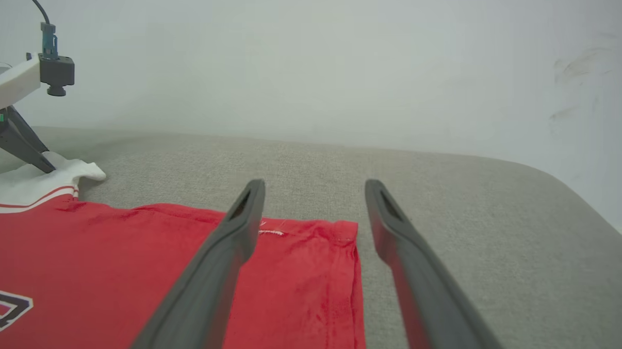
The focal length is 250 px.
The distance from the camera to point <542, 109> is 47 centimetres.
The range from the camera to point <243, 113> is 55 centimetres.
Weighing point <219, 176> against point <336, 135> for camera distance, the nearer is point <219, 176>.
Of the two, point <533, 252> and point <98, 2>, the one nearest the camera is point <533, 252>.
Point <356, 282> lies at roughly 19 centimetres from the camera.
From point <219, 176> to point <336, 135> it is 31 centimetres.
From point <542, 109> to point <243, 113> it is 59 centimetres.
